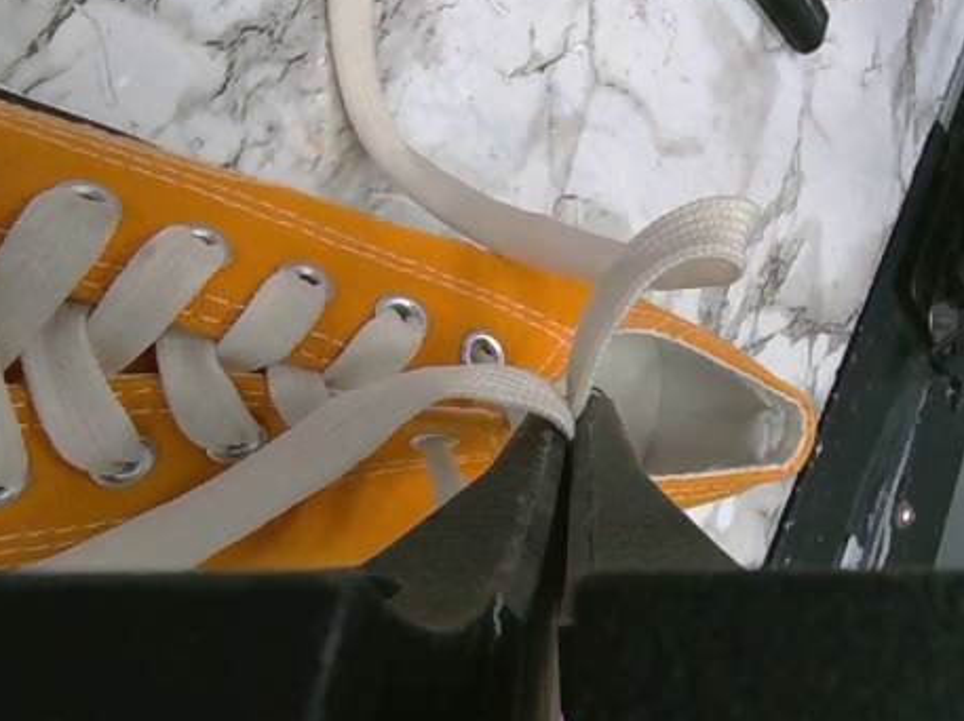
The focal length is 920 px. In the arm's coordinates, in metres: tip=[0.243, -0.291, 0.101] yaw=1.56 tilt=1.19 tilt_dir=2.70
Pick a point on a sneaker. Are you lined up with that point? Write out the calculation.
Sneaker: at (34, 182)
Spot straight below the gripper: (306, 416)
Error right in the picture ≈ -0.069 m
Error up in the picture ≈ 0.033 m
Picture right, in the arm's axes = (cos(yaw), sin(yaw)) = (cos(1.56), sin(1.56)) = (0.011, 1.000)
Picture up, in the arm's axes = (-sin(yaw), cos(yaw)) = (-1.000, 0.011)
Move = error right · picture right + error up · picture up = -0.069 · (0.011, 1.000) + 0.033 · (-1.000, 0.011) = (-0.034, -0.069) m
Goal = tip + move = (0.243, -0.291) + (-0.034, -0.069) = (0.209, -0.360) m
Distance to move = √((-0.034)² + (-0.069)²) = 0.077 m
Lined up (within 0.02 m)? 0.077 ≥ 0.02, so no
